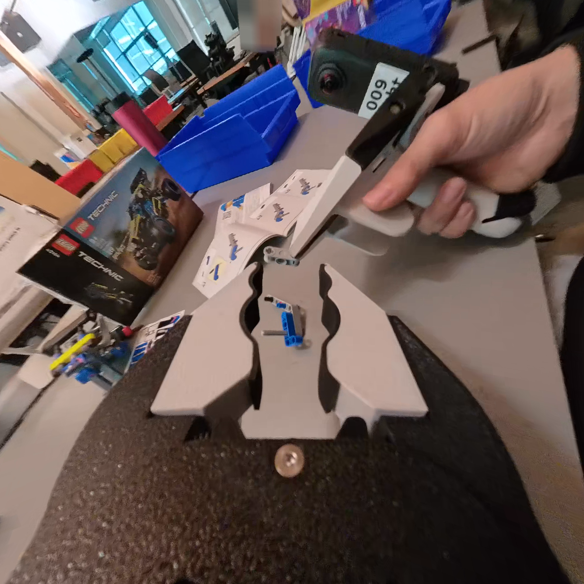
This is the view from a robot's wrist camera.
Based on this photo, what's the distance between the surface at 2,142 and the open instruction booklet near 252,221? Use a full sentence. Answer: Measured in 3D, the distance from the surface at 2,142 to the open instruction booklet near 252,221 is 741.5 cm.
So how far away from us is the grey table near 442,316 in this picture? Use a full sentence. Answer: The image puts the grey table near 442,316 at a depth of 17.6 cm.
Can you see whether the lego box near 120,227 or the partly built vehicle near 85,350 is farther from the camera? Use a full sentence. Answer: When the lego box near 120,227 and the partly built vehicle near 85,350 are compared by camera distance, the farther is the lego box.
